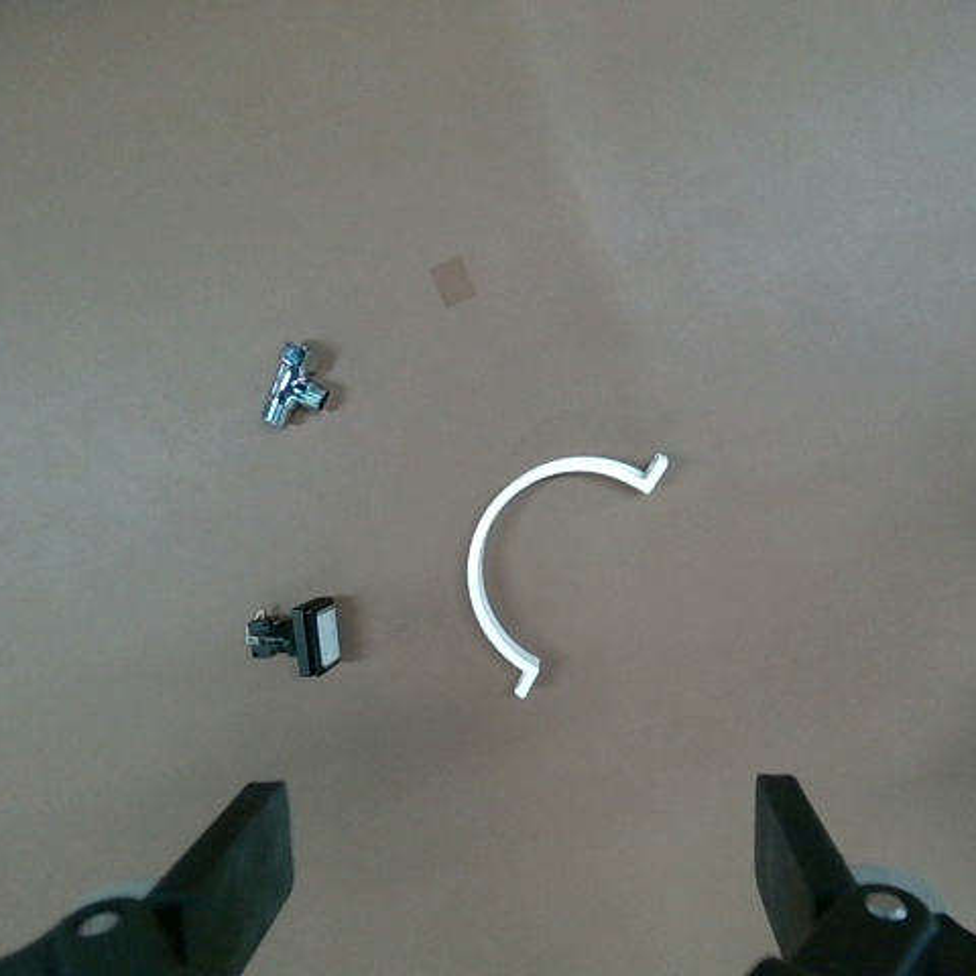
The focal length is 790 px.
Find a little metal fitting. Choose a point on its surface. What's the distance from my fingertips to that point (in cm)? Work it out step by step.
Where the fingertips would meet: at (526, 794), depth ≈ 16.4 cm
Little metal fitting: at (295, 391), depth ≈ 54.0 cm
Forward = object depth - fingertip depth = 54.0 - 16.4 = 37.6 cm
Right of the fingertips ≈ -18.2 cm
Down from the fingertips ≈ -13.5 cm
Total distance = sqrt(forward^2 + right^2 + down^2) = sqrt(37.6^2 + (-18.2)^2 + (-13.5)^2) = 43.9 cm
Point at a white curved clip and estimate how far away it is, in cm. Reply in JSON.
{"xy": [639, 478], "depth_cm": 54.5}
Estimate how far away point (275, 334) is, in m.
0.549
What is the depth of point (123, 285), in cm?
54.5
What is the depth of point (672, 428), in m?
0.556
